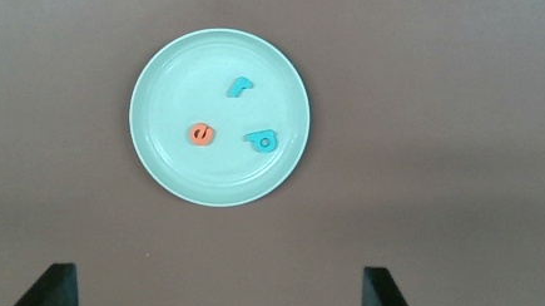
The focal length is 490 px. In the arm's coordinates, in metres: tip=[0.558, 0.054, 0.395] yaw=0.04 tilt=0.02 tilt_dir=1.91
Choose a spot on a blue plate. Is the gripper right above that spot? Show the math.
Blue plate: at (221, 87)
Going straight down, the gripper lands at: (245, 120)
Error right in the image ≈ -0.028 m
Error up in the image ≈ 0.039 m
Image right, in the arm's axes = (cos(yaw), sin(yaw)) = (cos(0.04), sin(0.04)) = (0.999, 0.040)
Image up, in the arm's axes = (-sin(yaw), cos(yaw)) = (-0.040, 0.999)
Move = error right × image right + error up × image up = -0.028 × (0.999, 0.040) + 0.039 × (-0.040, 0.999) = (-0.030, 0.038) m
Target = tip + move = (0.558, 0.054) + (-0.030, 0.038) = (0.528, 0.092) m
Distance to move = √((-0.030)² + 0.038²) = 0.048 m
Lined up (within 0.02 m)? 0.048 ≥ 0.02, so no
